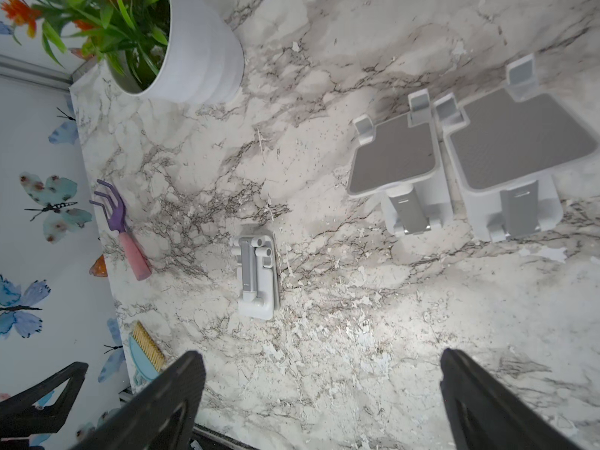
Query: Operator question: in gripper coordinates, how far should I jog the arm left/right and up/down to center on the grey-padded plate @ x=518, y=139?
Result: right by 12.6 cm, up by 6.1 cm
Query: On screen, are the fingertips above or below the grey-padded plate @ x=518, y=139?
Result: below
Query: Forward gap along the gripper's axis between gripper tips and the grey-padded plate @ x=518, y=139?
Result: 10.2 cm
